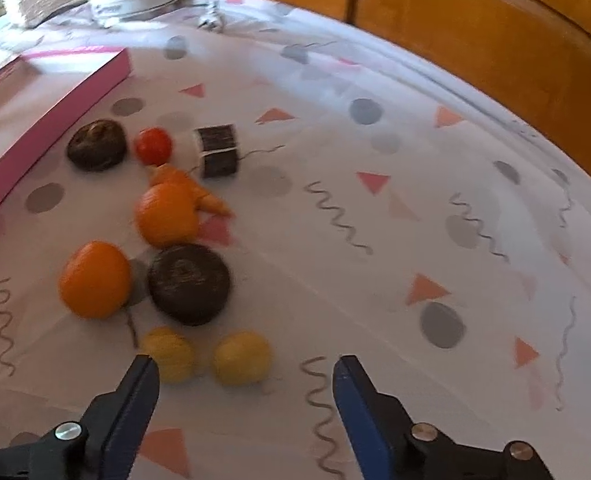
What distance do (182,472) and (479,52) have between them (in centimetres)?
45.6

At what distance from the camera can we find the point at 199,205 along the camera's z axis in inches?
8.46

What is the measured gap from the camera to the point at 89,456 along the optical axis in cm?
5.6

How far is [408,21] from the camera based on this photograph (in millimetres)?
356

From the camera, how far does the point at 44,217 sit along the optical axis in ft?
0.650

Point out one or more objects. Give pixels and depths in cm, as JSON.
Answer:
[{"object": "patterned cloth", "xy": [427, 221], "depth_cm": 24.7}, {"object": "red tomato", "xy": [153, 144], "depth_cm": 22.8}]

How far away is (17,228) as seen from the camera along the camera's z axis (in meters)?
0.189

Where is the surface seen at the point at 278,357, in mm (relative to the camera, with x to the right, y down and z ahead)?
(-8, 59, 173)

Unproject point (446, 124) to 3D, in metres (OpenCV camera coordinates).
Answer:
(0.135, -0.102, 0.284)

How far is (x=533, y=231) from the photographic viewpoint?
23.6cm

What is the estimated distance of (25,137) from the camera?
20.3 cm

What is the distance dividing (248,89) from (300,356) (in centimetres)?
25.1

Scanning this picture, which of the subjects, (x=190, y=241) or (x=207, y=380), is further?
(x=190, y=241)

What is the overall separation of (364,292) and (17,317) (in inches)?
8.02

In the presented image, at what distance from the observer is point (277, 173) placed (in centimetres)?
25.4

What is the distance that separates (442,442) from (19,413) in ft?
0.611

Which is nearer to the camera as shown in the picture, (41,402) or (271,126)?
(41,402)

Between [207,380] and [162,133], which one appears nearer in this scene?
[207,380]
